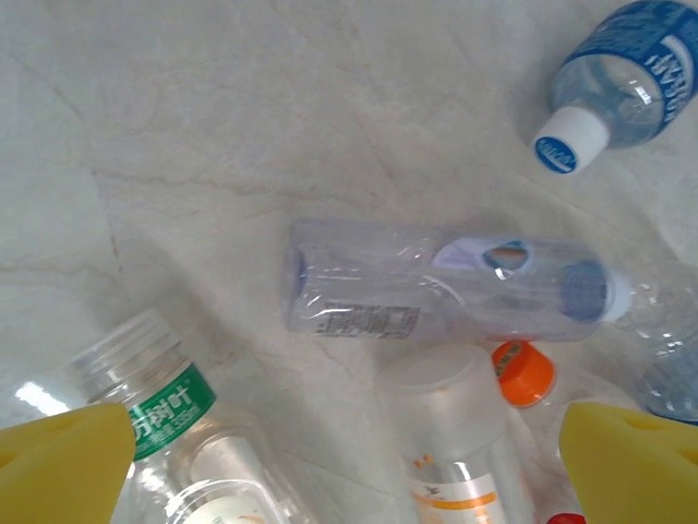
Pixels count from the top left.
Query: Turning the photo upside down by flipping it top to bottom, on which side would the blue-labelled bottle at (626,82) appear, right or left?
Result: right
Query: Suppose a robot must pull the blue-labelled bottle at (626,82), not push it, so it ends up further off-centre in the image. Which side of the blue-labelled bottle at (626,82) should the gripper hold, left or right?
Result: right
